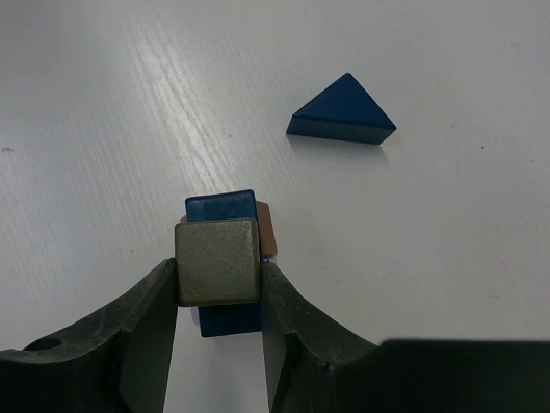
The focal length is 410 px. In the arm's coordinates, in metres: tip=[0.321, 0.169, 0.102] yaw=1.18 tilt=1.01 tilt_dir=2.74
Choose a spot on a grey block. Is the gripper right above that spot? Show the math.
Grey block: pixel (217, 253)
Where the gripper would land: (218, 271)
Gap right in the picture ≈ 0.001 m
Gap up in the picture ≈ 0.006 m
Picture right, in the arm's axes = (cos(yaw), sin(yaw)) = (cos(1.18), sin(1.18)) = (0.381, 0.925)
Picture up, in the arm's axes = (-sin(yaw), cos(yaw)) = (-0.925, 0.381)
Move = gap right × picture right + gap up × picture up = 0.001 × (0.381, 0.925) + 0.006 × (-0.925, 0.381) = (-0.005, 0.003) m
Target = tip + move = (0.321, 0.169) + (-0.005, 0.003) = (0.316, 0.172) m
Length of the move = √((-0.005)² + 0.003²) = 0.006 m
Lined up (within 0.02 m)? 0.006 < 0.02, so yes
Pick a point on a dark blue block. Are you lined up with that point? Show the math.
Dark blue block: pixel (344, 112)
Where the gripper would land: (218, 271)
Gap right in the picture ≈ 0.065 m
Gap up in the picture ≈ 0.084 m
Picture right, in the arm's axes = (cos(yaw), sin(yaw)) = (cos(1.18), sin(1.18)) = (0.381, 0.925)
Picture up, in the arm's axes = (-sin(yaw), cos(yaw)) = (-0.925, 0.381)
Move = gap right × picture right + gap up × picture up = 0.065 × (0.381, 0.925) + 0.084 × (-0.925, 0.381) = (-0.053, 0.092) m
Target = tip + move = (0.321, 0.169) + (-0.053, 0.092) = (0.268, 0.261) m
Length of the move = √((-0.053)² + 0.092²) = 0.106 m
Lined up (within 0.02 m)? 0.106 ≥ 0.02, so no
